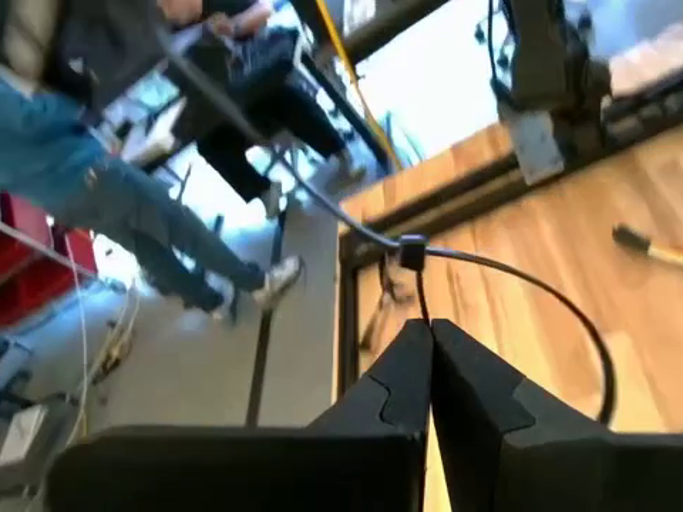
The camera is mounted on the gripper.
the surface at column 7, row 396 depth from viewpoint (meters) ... 3.024
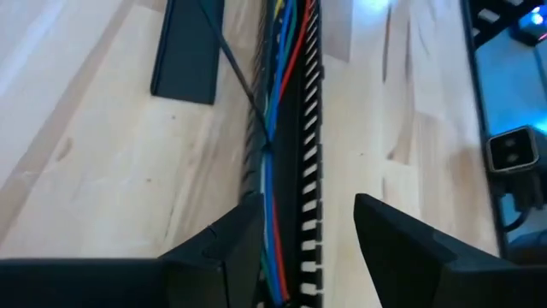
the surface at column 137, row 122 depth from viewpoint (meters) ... 0.208
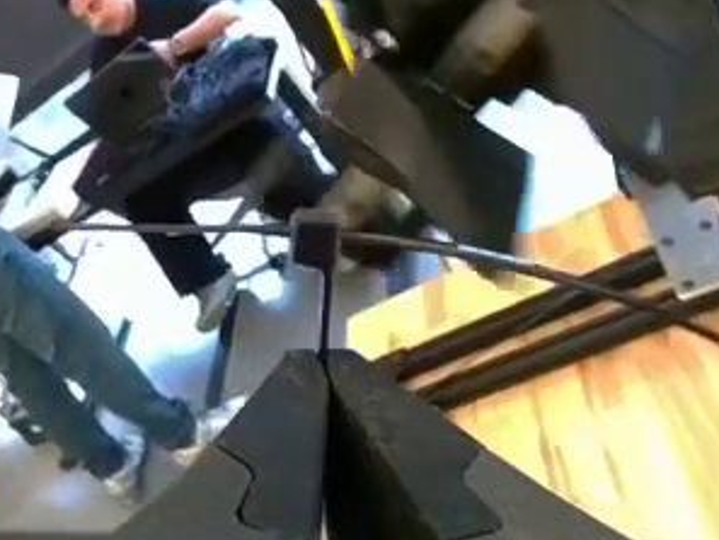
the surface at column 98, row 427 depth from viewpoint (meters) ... 2.293
